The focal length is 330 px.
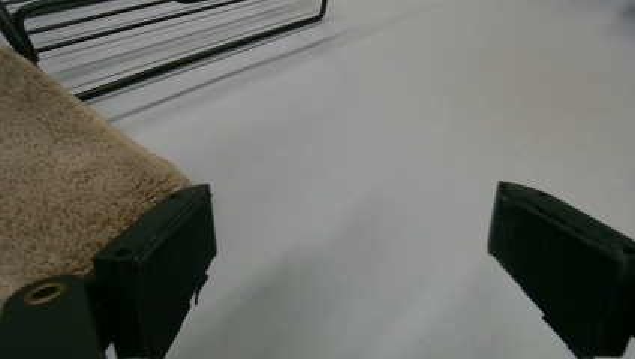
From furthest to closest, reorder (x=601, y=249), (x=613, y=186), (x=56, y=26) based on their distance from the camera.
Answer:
(x=56, y=26) → (x=613, y=186) → (x=601, y=249)

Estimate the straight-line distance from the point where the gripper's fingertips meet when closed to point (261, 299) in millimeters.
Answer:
55

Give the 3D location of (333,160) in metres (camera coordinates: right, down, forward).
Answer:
(0.008, -0.011, 0.180)

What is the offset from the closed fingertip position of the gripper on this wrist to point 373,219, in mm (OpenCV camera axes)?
(18, 12, 46)

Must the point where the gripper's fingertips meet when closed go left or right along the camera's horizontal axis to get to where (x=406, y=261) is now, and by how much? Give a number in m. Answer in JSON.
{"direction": "right", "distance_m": 0.031}

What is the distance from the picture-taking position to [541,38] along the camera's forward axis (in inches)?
11.58

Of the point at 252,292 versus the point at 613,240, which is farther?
the point at 252,292

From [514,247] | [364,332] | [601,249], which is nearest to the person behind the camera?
[601,249]

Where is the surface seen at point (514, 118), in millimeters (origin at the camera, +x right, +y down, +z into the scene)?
(133, -41, 219)

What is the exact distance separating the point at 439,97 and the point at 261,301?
0.18 metres

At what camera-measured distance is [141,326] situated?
0.200 ft

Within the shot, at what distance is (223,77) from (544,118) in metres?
0.22

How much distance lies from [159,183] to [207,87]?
0.10 meters

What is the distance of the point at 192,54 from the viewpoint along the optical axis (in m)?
0.22

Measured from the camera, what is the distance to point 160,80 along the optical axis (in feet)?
0.67

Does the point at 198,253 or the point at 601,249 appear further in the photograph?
the point at 198,253

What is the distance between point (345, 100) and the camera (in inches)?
8.34

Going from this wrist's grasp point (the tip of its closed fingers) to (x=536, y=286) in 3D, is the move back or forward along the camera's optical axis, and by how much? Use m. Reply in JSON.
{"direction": "back", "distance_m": 0.037}

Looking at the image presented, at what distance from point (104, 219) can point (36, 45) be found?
170 mm

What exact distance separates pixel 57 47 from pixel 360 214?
0.737ft

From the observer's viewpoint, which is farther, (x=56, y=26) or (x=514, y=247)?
(x=56, y=26)

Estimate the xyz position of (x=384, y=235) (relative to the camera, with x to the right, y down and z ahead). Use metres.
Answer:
(0.031, 0.027, 0.155)

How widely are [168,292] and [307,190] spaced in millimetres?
102

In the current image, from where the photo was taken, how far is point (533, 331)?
0.441 feet

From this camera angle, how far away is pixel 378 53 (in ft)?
0.82

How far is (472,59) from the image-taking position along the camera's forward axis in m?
0.26

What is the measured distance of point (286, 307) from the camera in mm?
130
